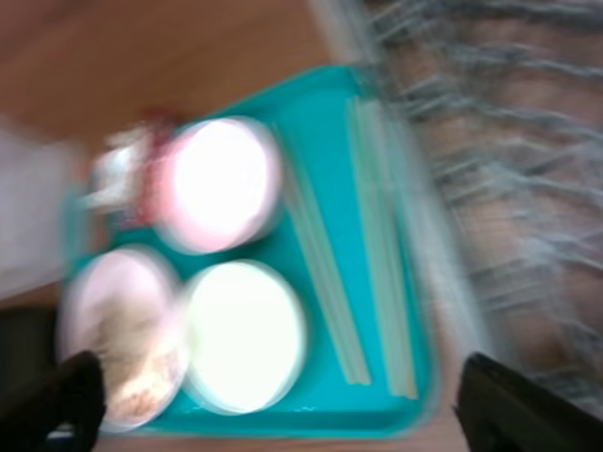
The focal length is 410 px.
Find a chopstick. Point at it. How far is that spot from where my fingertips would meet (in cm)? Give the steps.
Where the fingertips would meet: pixel (279, 374), depth ~ 9.5 cm
Chopstick: pixel (299, 195), depth ~ 36.5 cm
Ahead = object depth - fingertip depth = 36.5 - 9.5 = 27.0 cm
Right of the fingertips ~ 1.7 cm
Down from the fingertips ~ -6.1 cm
Total distance = sqrt(ahead**2 + right**2 + down**2) = sqrt(27.0**2 + 1.7**2 + (-6.1)**2) = 27.7 cm
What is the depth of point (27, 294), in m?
0.57
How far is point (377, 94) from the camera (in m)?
0.23
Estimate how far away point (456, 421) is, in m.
0.28
